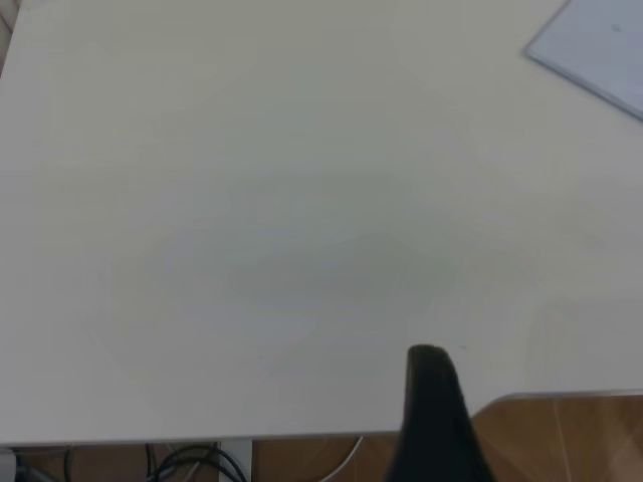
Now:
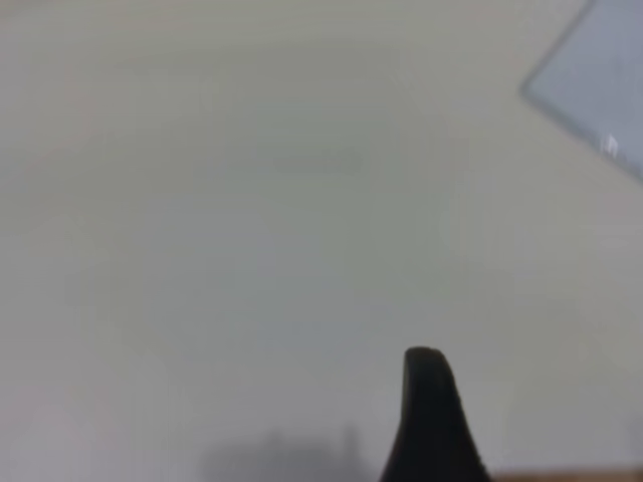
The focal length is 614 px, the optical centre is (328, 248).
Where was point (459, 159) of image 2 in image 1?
[462, 108]
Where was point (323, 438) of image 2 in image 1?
[329, 366]
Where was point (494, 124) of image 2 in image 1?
[496, 77]
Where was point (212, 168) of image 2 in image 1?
[219, 119]
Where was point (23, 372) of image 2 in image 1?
[24, 304]
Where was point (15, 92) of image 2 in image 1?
[34, 57]
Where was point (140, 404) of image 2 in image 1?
[141, 334]
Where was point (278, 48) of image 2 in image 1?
[285, 17]
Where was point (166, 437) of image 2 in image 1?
[166, 365]
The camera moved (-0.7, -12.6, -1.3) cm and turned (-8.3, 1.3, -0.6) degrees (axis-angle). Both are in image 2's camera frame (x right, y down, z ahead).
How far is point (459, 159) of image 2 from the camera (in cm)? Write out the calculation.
In image 1: (462, 108)
Lens distortion: small
With the camera's turn undone = (462, 108) rotated by (8.3, -1.3, 0.6) degrees = (455, 13)
Shift in y = 13 - 159 = -146 px
Pixels from centre = 13 - 248 = -235 px
Depth = (focal length · move down - pixels from centre · move ahead) / shift = (614 · (-12.6) - (-235) · (-1.3)) / (-146) = (-7736.4 - 305.5) / (-146) = -8041.9 / (-146) = 55.1 cm
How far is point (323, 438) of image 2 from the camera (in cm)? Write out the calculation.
In image 1: (329, 366)
Lens distortion: small
With the camera's turn undone = (329, 366) rotated by (8.3, -1.3, 0.6) degrees = (314, 276)
Shift in y = 276 - 438 = -162 px
Pixels from centre = 276 - 248 = 28 px
Depth = (focal length · move down - pixels from centre · move ahead) / shift = (614 · (-12.6) - 28 · (-1.3)) / (-162) = (-7736.4 - (-36.4)) / (-162) = -7700 / (-162) = 47.5 cm
